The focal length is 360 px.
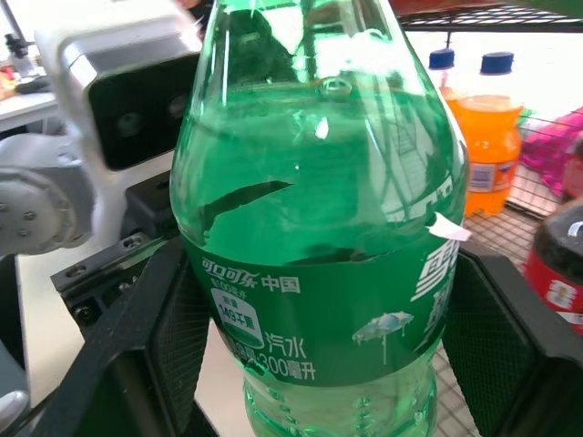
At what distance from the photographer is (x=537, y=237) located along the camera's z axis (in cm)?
18.8

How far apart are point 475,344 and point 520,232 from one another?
1.088ft

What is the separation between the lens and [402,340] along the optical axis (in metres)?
0.065

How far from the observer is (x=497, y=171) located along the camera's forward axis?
1.117ft

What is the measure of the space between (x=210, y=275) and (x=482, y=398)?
56 mm

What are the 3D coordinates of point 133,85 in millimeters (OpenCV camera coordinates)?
(-44, -37, 101)

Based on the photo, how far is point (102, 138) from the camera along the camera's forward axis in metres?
0.106

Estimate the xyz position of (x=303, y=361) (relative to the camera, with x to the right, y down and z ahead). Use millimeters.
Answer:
(3, 26, 65)

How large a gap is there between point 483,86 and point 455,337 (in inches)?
12.05

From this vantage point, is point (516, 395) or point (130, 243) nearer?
point (516, 395)

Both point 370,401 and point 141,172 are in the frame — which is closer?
point 370,401

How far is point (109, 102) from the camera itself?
0.099 meters

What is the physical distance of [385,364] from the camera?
0.067 metres

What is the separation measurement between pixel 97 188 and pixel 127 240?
0.023 meters

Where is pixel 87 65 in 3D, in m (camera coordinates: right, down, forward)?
(-0.054, -0.041, 0.096)

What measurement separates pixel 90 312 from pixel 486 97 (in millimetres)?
338

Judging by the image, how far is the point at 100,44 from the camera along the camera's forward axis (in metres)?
0.099

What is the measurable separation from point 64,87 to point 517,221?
1.287 feet

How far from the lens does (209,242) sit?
0.200ft

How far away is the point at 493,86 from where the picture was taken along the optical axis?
0.310 m

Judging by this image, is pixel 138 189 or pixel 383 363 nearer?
pixel 383 363
